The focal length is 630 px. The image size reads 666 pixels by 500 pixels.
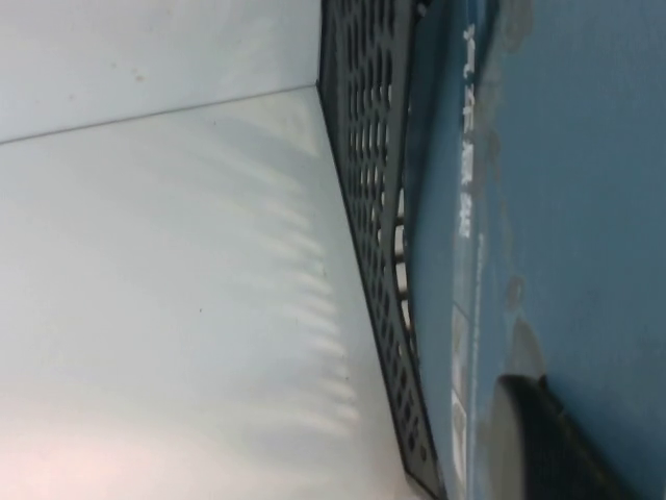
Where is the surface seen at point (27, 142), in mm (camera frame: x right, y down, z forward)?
(-205, -79, 431)

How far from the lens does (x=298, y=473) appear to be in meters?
0.395

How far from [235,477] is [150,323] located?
11.2cm

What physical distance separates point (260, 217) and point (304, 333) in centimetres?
8.6

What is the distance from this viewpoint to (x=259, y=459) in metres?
0.394

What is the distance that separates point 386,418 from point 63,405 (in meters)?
0.202

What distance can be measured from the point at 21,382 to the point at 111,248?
0.099 meters

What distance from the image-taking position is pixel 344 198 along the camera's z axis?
43.1 cm

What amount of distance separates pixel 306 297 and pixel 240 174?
0.098 m

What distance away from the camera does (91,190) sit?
1.400 ft

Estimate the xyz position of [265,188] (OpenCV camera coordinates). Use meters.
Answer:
(-0.044, -0.049, 0.437)

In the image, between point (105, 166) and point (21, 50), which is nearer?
point (21, 50)

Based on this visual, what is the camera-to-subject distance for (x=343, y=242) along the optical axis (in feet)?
1.420

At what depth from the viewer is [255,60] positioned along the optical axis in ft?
1.338

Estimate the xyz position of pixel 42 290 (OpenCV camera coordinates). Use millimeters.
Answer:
(-185, 20, 408)

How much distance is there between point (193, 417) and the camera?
1.304ft

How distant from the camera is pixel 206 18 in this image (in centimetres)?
35.5

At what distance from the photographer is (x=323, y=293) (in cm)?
42.3

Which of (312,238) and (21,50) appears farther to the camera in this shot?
(312,238)

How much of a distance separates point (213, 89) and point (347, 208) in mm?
122
